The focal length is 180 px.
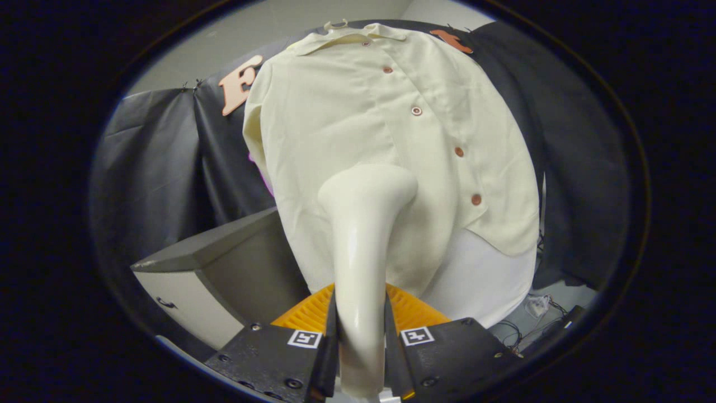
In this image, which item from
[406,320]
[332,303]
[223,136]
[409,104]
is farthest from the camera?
[223,136]

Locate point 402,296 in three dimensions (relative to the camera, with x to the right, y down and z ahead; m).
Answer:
(0.029, 0.071, 0.114)

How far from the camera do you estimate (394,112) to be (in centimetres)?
20.9

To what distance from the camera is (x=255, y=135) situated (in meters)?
0.228

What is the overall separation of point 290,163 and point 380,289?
0.651 feet

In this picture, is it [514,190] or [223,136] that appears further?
[223,136]

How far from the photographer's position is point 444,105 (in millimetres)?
208

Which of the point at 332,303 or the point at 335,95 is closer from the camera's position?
the point at 332,303

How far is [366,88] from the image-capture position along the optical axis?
20.5cm

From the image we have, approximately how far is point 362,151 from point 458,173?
0.432 ft

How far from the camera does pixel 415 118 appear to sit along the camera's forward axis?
0.207m

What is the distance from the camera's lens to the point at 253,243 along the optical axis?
172 mm

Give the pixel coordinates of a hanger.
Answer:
[335, 24]

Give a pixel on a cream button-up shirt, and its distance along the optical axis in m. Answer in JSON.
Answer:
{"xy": [358, 123], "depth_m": 0.213}

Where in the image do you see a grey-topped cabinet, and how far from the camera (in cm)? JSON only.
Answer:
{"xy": [224, 263], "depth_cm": 12.2}

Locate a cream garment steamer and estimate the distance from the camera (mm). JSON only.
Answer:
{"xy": [361, 252], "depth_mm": 120}

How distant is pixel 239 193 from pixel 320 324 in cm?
71.0

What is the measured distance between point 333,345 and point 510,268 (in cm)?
29.5

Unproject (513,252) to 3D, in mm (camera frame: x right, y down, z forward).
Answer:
(239, 79, 205)

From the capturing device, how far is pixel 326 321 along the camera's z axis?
3.29 inches

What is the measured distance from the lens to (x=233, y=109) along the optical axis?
500mm
